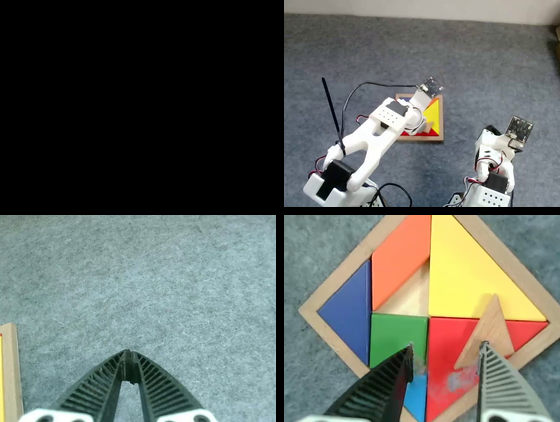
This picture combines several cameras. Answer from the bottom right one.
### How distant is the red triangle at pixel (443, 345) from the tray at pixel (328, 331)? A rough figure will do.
roughly 76 mm

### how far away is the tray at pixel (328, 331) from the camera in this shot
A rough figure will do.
Depth: 149 mm.

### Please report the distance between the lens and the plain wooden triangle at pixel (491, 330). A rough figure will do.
I'd say 130 mm.

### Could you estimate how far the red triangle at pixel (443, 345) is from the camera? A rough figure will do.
Maybe 137 mm.

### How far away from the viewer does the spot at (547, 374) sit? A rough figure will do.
Roughly 140 mm from the viewpoint.

